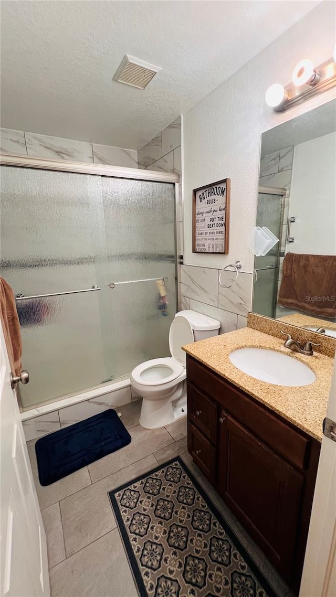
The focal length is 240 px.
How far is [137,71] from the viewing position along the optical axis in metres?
1.41

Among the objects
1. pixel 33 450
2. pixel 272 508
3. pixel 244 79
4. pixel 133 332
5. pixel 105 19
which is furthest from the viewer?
pixel 133 332

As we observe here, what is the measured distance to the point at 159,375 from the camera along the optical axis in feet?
6.58

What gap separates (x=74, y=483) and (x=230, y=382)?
48.0 inches

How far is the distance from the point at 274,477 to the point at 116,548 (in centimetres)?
85

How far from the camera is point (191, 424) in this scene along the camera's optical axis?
1.40 meters

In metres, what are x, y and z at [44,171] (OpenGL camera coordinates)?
(-0.86, 0.89, -1.69)

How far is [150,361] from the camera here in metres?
2.03

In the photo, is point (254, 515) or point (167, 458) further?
point (167, 458)

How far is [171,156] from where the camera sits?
6.98ft

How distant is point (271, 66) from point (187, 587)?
7.99 ft

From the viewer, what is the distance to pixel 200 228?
1.90 m

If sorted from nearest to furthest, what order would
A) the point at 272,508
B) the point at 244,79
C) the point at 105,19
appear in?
1. the point at 272,508
2. the point at 105,19
3. the point at 244,79

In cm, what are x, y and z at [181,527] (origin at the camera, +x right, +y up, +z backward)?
(7, -114, -121)

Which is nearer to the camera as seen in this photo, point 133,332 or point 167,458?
point 167,458

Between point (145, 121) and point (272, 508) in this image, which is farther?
point (145, 121)

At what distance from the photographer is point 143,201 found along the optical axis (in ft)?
6.91

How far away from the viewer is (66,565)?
43.1 inches

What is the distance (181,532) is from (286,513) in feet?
2.01

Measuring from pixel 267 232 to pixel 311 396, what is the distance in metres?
0.88

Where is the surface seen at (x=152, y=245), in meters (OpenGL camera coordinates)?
(-0.14, 0.49, -2.22)

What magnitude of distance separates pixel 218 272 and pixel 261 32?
1256 mm

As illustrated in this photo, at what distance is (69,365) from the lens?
2043 millimetres
